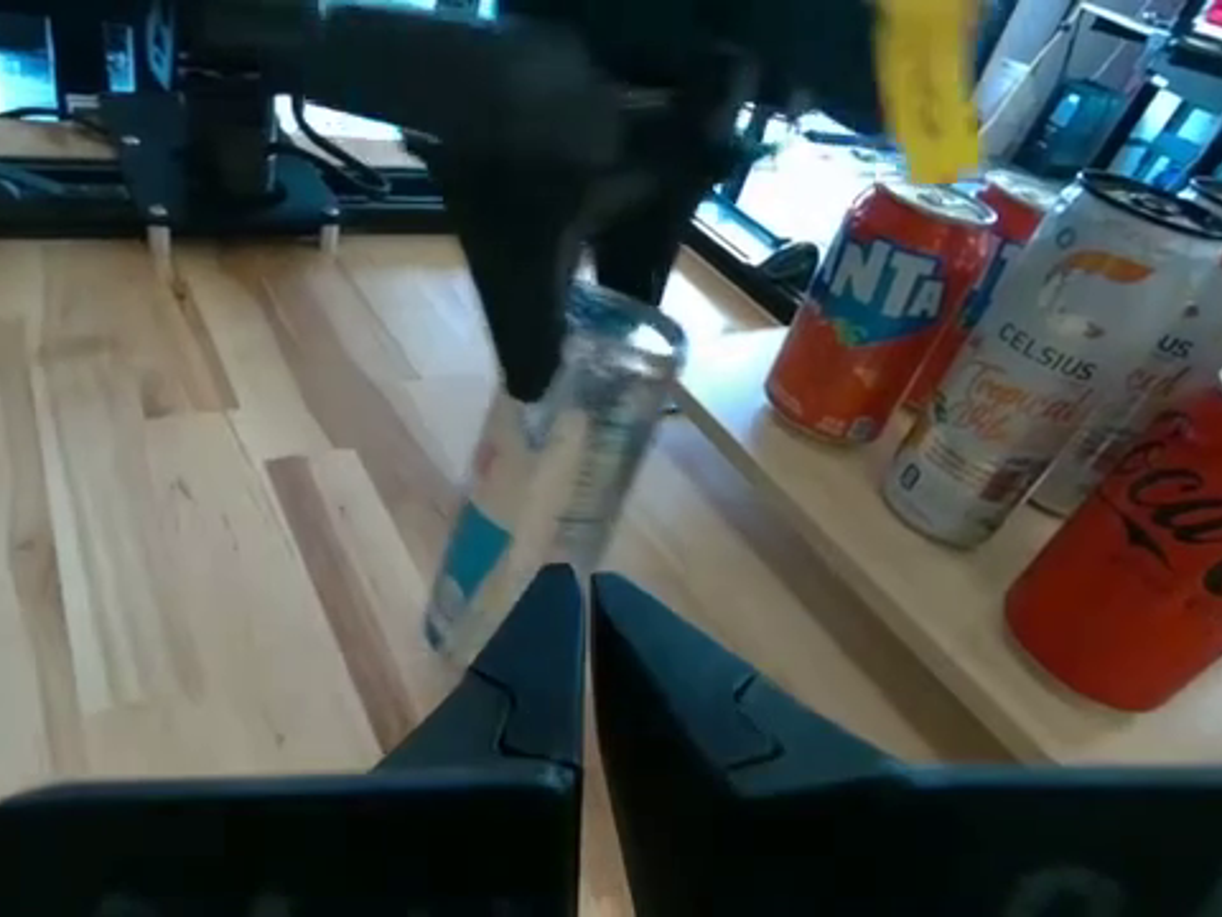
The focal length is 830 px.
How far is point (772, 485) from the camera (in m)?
0.389
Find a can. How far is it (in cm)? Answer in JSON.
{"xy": [1129, 243], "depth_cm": 28.8}
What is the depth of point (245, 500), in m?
0.364
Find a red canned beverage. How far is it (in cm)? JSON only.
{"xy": [1185, 556], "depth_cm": 27.0}
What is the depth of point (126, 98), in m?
0.608
